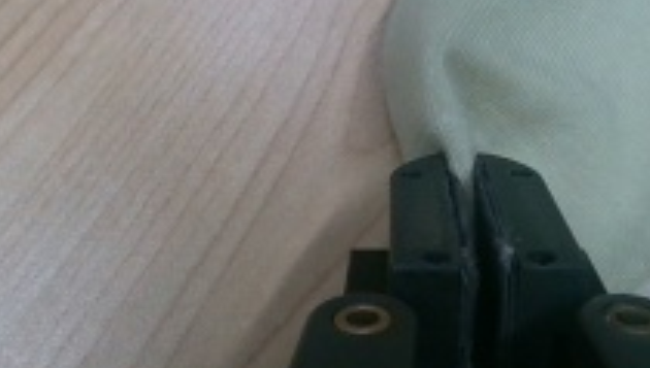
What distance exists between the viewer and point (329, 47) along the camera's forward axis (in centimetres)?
12.5

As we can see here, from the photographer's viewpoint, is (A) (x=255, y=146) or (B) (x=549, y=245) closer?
(B) (x=549, y=245)

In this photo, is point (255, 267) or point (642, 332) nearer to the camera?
point (642, 332)

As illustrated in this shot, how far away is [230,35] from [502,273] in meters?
0.07

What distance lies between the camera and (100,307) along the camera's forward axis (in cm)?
11.1

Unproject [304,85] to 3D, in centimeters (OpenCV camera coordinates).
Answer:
(-0.3, -1.8, 12.2)

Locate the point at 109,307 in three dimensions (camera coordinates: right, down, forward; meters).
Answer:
(-0.034, 0.020, 0.111)

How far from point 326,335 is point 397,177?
33 mm

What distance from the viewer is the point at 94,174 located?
4.66 inches

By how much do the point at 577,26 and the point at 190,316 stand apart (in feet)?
0.26

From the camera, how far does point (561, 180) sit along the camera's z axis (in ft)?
0.32

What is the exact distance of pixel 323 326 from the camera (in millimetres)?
71

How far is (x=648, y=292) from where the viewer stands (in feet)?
0.30

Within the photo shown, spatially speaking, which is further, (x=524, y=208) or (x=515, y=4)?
(x=515, y=4)

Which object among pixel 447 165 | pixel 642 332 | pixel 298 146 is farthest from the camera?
pixel 298 146

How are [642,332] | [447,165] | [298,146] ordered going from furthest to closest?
[298,146] → [447,165] → [642,332]

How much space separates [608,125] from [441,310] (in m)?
0.04

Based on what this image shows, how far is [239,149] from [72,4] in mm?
42

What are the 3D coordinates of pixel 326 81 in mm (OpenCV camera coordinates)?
(1, -18, 122)

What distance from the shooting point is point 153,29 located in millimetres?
127

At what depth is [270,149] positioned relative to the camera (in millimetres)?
119

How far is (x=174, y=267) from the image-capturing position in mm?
113

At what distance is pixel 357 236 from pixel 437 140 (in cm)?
2.4
